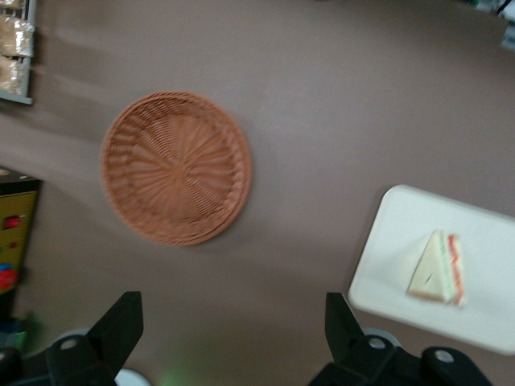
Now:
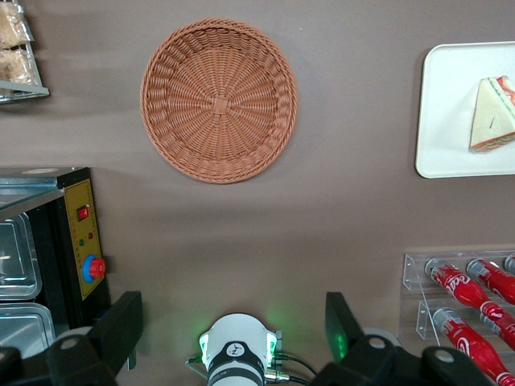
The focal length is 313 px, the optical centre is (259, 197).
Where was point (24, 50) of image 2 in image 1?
[20, 62]
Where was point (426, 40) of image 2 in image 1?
[390, 176]
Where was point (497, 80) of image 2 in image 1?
[449, 236]
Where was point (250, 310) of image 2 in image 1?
[147, 372]
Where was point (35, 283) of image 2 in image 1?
out of view
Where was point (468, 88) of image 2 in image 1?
[420, 234]
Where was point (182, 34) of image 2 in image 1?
[162, 97]
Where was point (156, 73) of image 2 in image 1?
[128, 121]
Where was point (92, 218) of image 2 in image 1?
[22, 228]
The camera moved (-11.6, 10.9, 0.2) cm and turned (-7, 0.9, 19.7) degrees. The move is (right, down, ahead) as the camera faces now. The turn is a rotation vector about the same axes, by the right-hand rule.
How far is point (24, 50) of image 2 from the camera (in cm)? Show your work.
Same point in image 1: (20, 62)
Lens distortion: small
Without the rotation = (20, 62) rotated by (7, -0.9, -19.7) degrees = (-39, 110)
Disparity in x = -39 - 24 = -63 px
Pixels from centre = -39 - 259 = -298 px
Depth = (focal length · move right - pixels from centre · move ahead) / disparity = (313 · (-11.6) - (-298) · 0.2) / (-63) = (-3630.8 - (-59.6)) / (-63) = -3571.2 / (-63) = 56.7 cm
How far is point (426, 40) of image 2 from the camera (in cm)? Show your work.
Same point in image 1: (390, 176)
Lens distortion: small
Without the rotation = (390, 176) rotated by (7, -0.9, -19.7) degrees = (366, 95)
Disparity in x = 366 - 426 = -60 px
Pixels from centre = 366 - 259 = 107 px
Depth = (focal length · move right - pixels from centre · move ahead) / disparity = (313 · (-11.6) - 107 · 0.2) / (-60) = (-3630.8 - 21.4) / (-60) = -3652.2 / (-60) = 60.9 cm
